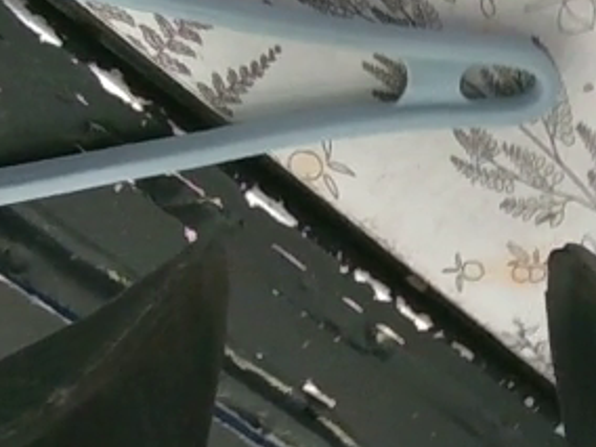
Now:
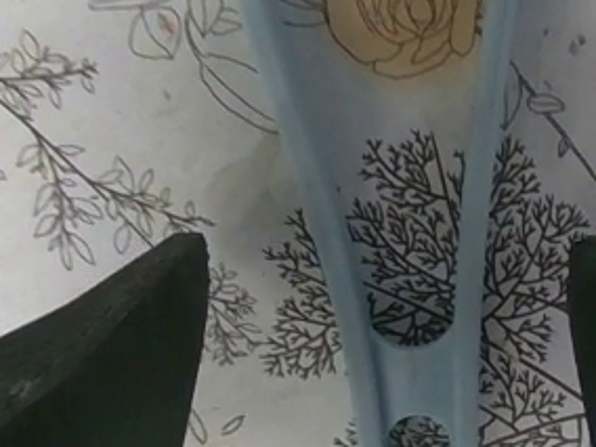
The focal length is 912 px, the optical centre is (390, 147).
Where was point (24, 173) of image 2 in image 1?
out of view
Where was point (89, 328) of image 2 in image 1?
on the gripper
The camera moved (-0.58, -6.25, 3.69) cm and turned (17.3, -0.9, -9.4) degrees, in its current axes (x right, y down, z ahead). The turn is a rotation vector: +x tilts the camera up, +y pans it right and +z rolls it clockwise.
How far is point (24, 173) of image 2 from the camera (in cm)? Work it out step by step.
In image 1: out of view, so can't triangulate
Estimated depth ~ 15.8 cm
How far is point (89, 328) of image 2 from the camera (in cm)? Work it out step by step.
In image 1: it moves with the camera, so can't triangulate
Estimated depth ~ 10.1 cm
